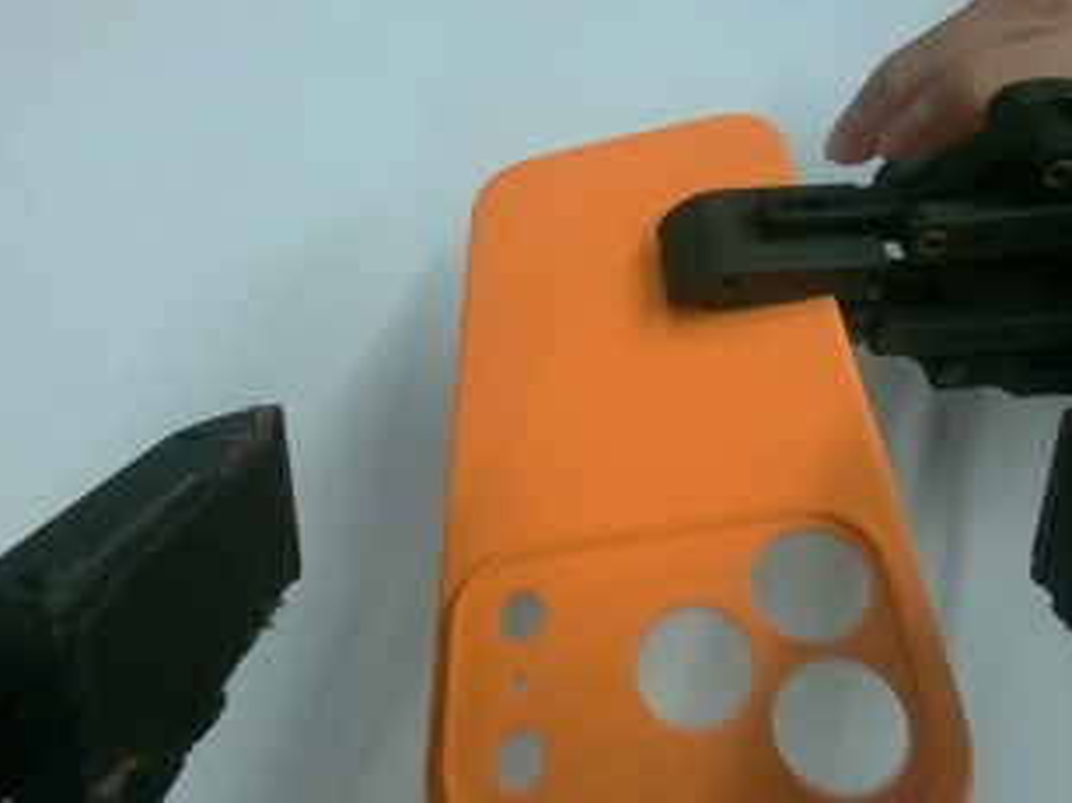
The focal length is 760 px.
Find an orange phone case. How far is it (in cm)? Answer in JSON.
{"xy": [665, 438], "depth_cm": 12.7}
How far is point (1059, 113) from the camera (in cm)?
12.8
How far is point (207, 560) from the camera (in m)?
0.071
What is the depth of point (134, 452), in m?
0.218
